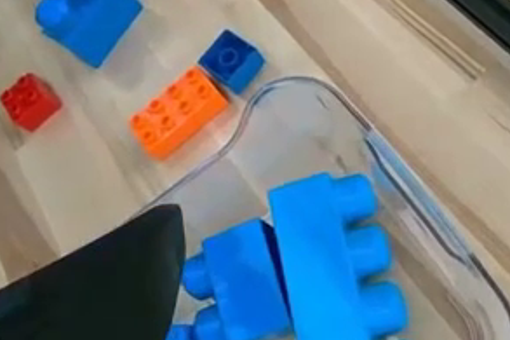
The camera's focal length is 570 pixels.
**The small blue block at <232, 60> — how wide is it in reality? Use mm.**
Approx. 37 mm.

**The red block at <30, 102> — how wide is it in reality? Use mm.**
Approx. 36 mm.

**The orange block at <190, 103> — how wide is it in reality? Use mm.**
Approx. 36 mm.

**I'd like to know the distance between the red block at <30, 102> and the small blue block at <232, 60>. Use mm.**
Approx. 166 mm.

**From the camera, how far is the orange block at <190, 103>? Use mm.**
Approx. 392 mm.

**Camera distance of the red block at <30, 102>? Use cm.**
Approx. 43.1 cm.

